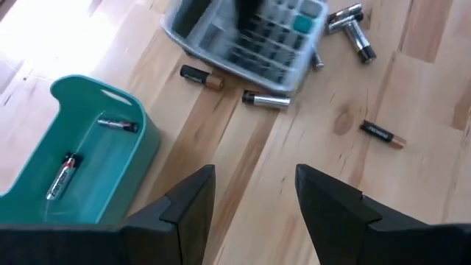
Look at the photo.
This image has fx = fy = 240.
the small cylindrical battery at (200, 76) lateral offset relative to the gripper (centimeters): 5.2 left
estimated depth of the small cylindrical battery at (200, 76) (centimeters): 26.4
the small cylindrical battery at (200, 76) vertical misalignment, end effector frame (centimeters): 2.6 up
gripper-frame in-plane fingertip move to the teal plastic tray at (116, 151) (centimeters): 14.1 left; 4.9 down
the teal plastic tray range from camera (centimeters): 25.7
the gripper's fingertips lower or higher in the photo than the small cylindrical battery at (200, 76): lower
